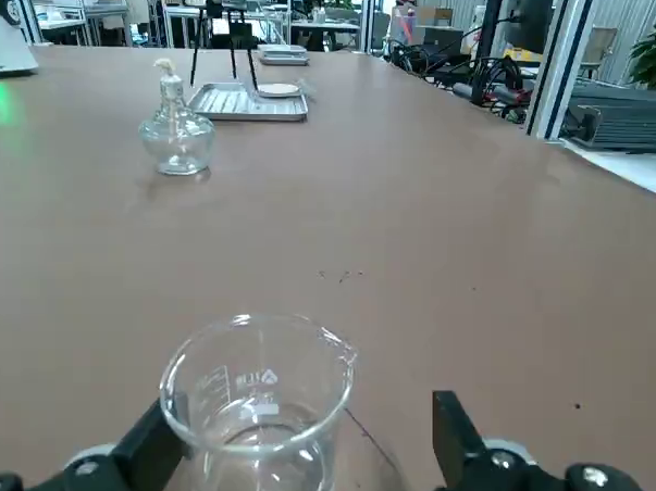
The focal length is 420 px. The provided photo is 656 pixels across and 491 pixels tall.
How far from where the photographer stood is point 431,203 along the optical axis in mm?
425

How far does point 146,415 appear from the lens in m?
0.124

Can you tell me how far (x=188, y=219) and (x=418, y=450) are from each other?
271mm

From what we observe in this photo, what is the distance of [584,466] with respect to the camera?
0.092 m

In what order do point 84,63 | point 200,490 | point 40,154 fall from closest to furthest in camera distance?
point 200,490
point 40,154
point 84,63

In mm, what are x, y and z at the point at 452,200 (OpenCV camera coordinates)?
(129, -47, 436)

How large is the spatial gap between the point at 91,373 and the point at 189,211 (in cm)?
19.4

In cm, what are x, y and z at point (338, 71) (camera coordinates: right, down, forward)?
(3.1, -50.4, 121.2)

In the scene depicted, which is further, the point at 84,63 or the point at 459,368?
the point at 84,63

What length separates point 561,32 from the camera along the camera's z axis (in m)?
0.574

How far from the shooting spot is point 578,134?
0.670 m

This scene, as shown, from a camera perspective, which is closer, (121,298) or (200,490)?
(200,490)

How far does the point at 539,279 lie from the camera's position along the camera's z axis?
0.315 m

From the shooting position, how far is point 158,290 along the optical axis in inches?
11.14

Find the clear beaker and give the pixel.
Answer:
(259,401)

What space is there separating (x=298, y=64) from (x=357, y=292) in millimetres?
1139

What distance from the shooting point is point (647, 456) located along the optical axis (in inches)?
7.49
